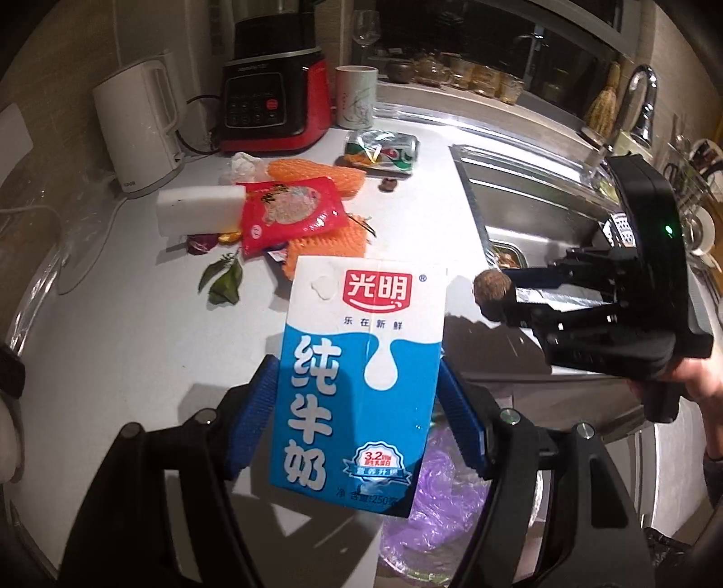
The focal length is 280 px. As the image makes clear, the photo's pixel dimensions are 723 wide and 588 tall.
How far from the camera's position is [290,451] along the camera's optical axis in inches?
3.60

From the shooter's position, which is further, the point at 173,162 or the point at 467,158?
the point at 467,158

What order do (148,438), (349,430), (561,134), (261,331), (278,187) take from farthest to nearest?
(561,134), (278,187), (261,331), (349,430), (148,438)

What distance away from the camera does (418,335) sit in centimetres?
9.6

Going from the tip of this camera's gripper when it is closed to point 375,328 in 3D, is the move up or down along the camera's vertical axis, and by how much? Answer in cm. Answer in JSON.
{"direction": "up", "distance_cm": 2.3}

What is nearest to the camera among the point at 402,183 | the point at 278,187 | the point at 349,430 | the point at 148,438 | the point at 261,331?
the point at 148,438

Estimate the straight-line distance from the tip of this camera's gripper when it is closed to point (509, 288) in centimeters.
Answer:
11.6

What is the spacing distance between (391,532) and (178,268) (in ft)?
1.11

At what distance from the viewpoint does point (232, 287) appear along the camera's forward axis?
25.7cm

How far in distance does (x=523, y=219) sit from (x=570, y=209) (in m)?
0.15

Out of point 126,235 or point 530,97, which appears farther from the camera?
point 530,97

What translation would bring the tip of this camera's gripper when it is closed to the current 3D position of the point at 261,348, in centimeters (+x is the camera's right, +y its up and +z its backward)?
(-8.3, -1.3, -9.8)

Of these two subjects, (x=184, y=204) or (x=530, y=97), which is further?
(x=530, y=97)

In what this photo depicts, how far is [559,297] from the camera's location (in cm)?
27.5

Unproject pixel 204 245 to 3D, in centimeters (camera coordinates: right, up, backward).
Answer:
(-18.5, 5.9, -29.8)

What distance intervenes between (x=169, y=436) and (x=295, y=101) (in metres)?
0.48

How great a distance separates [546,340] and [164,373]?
11.53 inches

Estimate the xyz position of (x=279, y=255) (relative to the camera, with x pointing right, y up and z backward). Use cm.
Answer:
(-8.0, 4.0, -27.7)

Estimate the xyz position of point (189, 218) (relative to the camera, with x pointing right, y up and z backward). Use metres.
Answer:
(-0.191, 0.086, -0.268)

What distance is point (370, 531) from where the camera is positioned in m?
0.15

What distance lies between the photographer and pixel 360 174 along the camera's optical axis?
362mm

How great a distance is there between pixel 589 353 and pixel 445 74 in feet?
2.29

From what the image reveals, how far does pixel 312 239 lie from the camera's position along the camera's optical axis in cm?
27.8

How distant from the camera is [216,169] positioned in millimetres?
419

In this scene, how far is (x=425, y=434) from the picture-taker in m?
0.09

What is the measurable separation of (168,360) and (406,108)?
666 millimetres

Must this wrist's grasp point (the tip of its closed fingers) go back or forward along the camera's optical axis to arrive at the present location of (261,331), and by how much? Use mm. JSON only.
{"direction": "forward", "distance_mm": 108}
